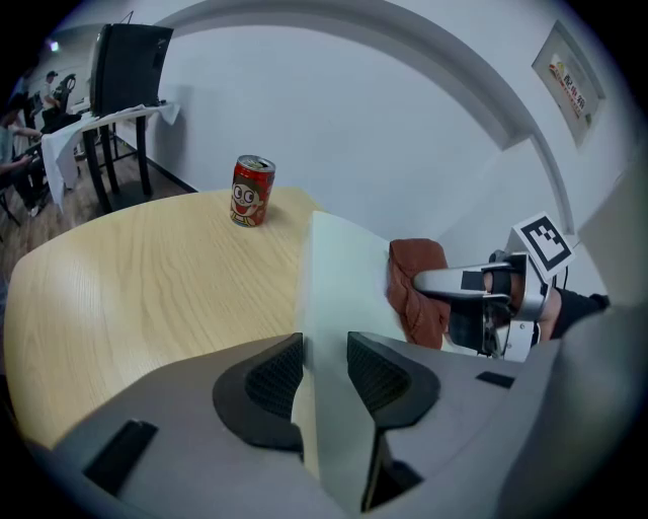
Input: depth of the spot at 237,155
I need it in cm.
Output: I'd say 76.5 cm.
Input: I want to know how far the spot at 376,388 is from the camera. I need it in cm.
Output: It's roughly 6.3 cm from the lens.
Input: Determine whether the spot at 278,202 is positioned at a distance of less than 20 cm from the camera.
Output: No
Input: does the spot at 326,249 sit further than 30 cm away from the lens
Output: No
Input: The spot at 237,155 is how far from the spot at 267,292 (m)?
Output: Roughly 1.019 m.
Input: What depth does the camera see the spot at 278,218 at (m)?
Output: About 0.252 m from the camera.
